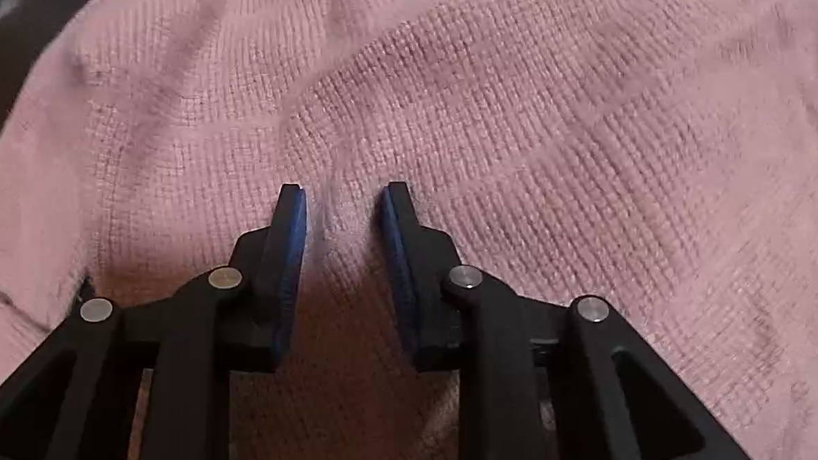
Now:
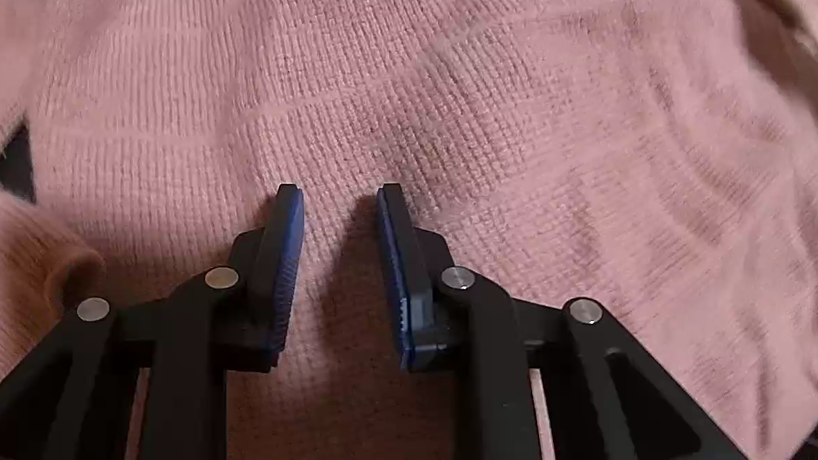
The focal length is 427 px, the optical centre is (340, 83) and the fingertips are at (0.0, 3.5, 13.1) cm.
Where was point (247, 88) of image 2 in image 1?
[349, 194]
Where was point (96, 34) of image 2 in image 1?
[152, 152]
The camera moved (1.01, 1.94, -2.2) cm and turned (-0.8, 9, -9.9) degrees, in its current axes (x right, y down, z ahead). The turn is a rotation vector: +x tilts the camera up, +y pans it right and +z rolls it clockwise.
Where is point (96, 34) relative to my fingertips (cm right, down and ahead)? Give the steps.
Match in image 1: (152, 152)
Lens distortion: too large to triangulate
Depth ~ 15.5 cm
Right of the camera ~ -10.1 cm
Down from the camera ~ -2.0 cm
Offset = (right, down, depth) - fingertips = (-10.1, -2.0, 15.5) - (0.0, 3.5, 13.1) = (-10.1, -5.5, 2.4) cm
Between the fingers? no
